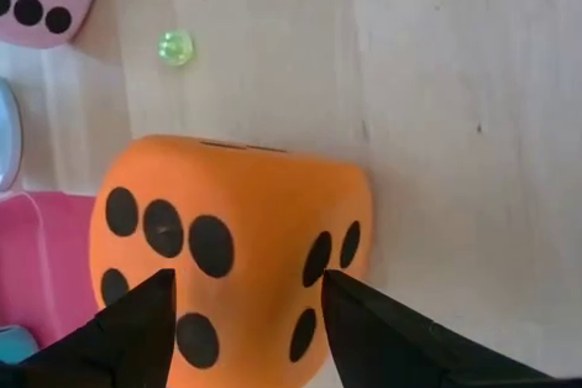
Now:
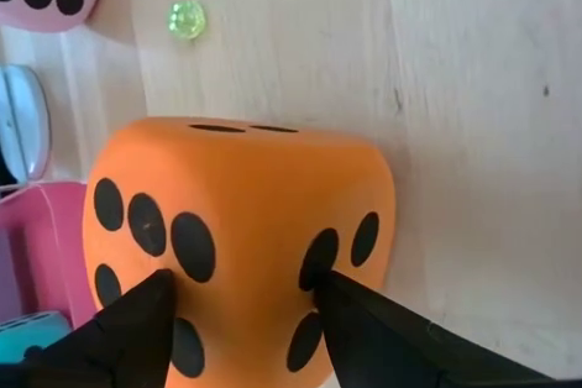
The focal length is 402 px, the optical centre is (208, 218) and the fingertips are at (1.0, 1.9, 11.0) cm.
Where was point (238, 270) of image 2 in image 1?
[251, 267]
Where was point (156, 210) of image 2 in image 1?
[174, 215]
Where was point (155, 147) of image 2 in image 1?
[172, 159]
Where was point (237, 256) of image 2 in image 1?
[251, 255]
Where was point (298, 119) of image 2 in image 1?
[279, 142]
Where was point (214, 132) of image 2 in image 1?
[223, 148]
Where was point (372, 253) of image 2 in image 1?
[355, 257]
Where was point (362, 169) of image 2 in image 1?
[349, 184]
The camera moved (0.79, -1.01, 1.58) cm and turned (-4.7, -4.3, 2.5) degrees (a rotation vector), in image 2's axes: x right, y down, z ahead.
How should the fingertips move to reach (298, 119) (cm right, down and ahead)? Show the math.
In image 1: (279, 142)
Lens distortion: small
Corrected for the turn = (279, 142) rotated by (4.7, 4.3, -2.5) degrees = (308, 102)
Parallax in y = 102 - 119 = -17 px
Pixels from centre = 102 - 218 = -116 px
Depth = (focal length * move down - pixels from centre * move ahead) / parallax = (402 * (-1.01) - (-116) * 1.58) / (-17) = (-406.02 - (-183.28)) / (-17) = -222.74 / (-17) = 13.1 cm
Right of the camera = (x - centre x) * depth / focal length = (298 - 208) * 13.1 / 402 = 2.9 cm
Down from the camera = (y - centre y) * depth / focal length = (119 - 218) * 13.1 / 402 = -3.2 cm
Offset = (right, down, depth) - fingertips = (2.9, -3.2, 13.1) - (1.0, 1.9, 11.0) = (1.9, -5.1, 2.1) cm
Would the fingertips close on that exact spot? no
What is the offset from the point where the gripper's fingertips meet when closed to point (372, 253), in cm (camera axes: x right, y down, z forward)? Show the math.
In image 1: (355, 257)
Lens distortion: small
Corrected for the turn = (355, 257) rotated by (4.7, 4.3, -2.5) degrees = (390, 217)
Parallax in y = 217 - 253 = -36 px
Pixels from centre = 217 - 218 = -1 px
Depth = (focal length * move down - pixels from centre * move ahead) / parallax = (402 * (-1.01) - (-1) * 1.58) / (-36) = (-406.02 - (-1.58)) / (-36) = -404.44 / (-36) = 11.2 cm
Right of the camera = (x - centre x) * depth / focal length = (372 - 208) * 11.2 / 402 = 4.6 cm
Down from the camera = (y - centre y) * depth / focal length = (253 - 218) * 11.2 / 402 = 1.0 cm
Offset = (right, down, depth) - fingertips = (4.6, 1.0, 11.2) - (1.0, 1.9, 11.0) = (3.6, -0.9, 0.2) cm
Would the fingertips close on that exact spot? maybe
